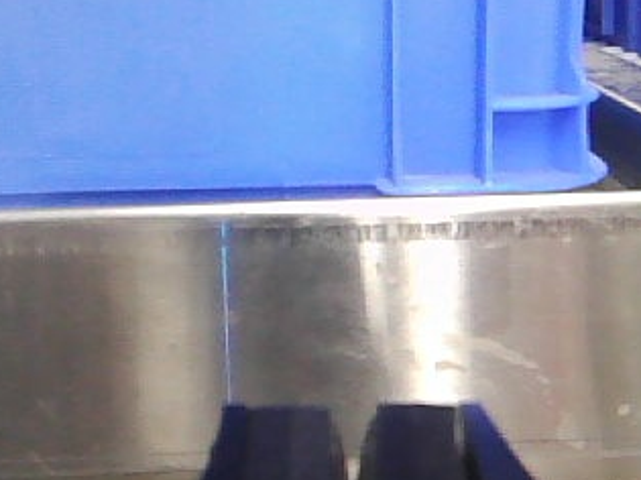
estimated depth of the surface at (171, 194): 30.3 centimeters.
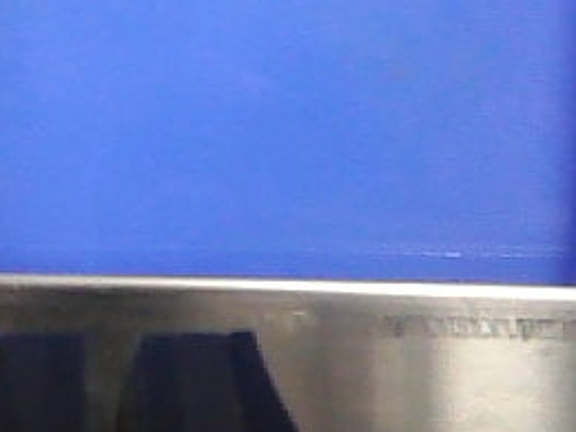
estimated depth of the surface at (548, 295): 21.7 centimeters.
